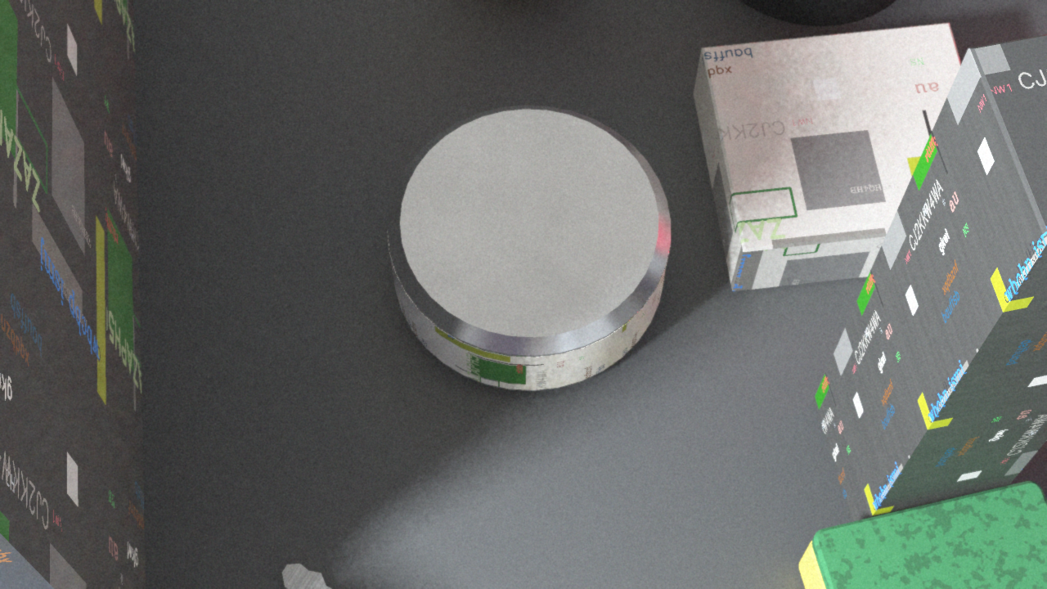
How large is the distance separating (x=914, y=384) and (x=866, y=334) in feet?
0.110

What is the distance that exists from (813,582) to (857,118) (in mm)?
146

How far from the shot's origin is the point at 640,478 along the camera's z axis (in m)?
0.479

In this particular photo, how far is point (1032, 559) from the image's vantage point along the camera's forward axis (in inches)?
17.26

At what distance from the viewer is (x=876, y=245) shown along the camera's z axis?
1.601 feet

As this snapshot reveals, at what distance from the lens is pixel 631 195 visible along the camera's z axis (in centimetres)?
48.1

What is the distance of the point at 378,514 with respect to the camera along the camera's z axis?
47.4 cm

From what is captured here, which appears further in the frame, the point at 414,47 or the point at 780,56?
the point at 414,47

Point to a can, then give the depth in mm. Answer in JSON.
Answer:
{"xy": [528, 246], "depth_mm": 473}

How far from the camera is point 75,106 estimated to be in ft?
1.443

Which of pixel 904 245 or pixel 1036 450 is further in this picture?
pixel 1036 450

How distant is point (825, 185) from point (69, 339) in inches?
8.98

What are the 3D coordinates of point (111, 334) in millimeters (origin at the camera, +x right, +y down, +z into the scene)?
(-117, 11, 455)

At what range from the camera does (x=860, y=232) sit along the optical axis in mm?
483

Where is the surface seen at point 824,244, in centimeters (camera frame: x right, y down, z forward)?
(9.1, -1.5, 48.3)

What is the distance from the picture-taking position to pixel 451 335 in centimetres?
46.6

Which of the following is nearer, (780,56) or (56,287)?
(56,287)

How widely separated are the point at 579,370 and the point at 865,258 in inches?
3.79
